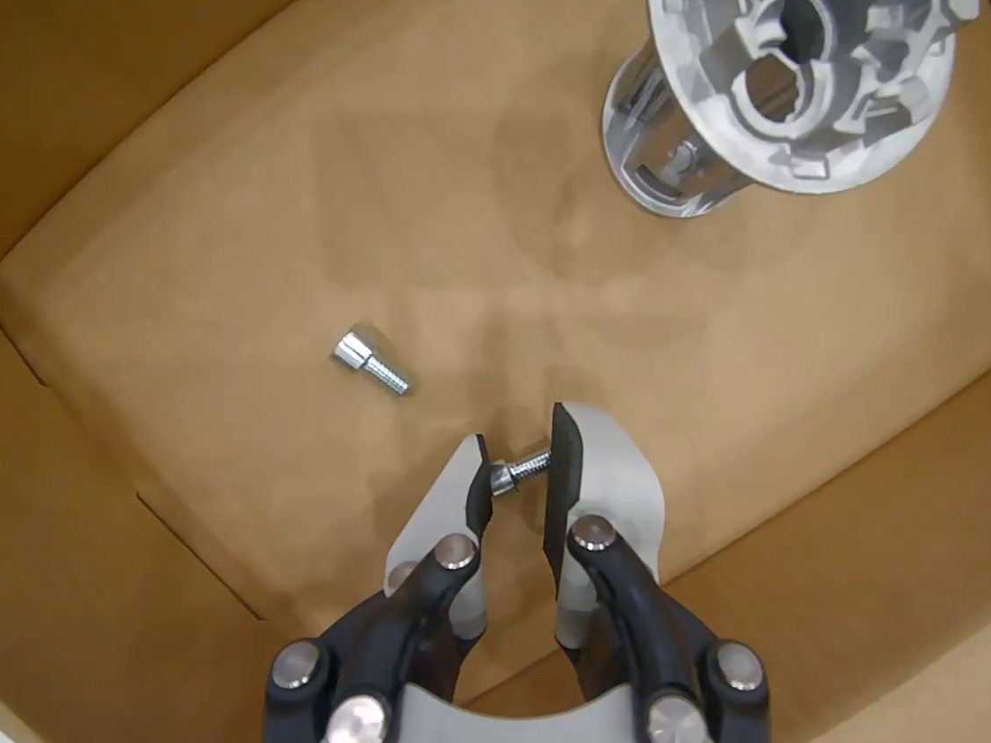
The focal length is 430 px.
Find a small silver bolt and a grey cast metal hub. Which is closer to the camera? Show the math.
Small silver bolt: pixel (355, 348), depth ~ 11.7 cm
Grey cast metal hub: pixel (780, 68), depth ~ 6.5 cm
Comparison: 6.5 < 11.7
Closer: grey cast metal hub
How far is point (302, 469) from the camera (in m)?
0.133
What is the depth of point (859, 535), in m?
0.128
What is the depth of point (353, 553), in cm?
14.1
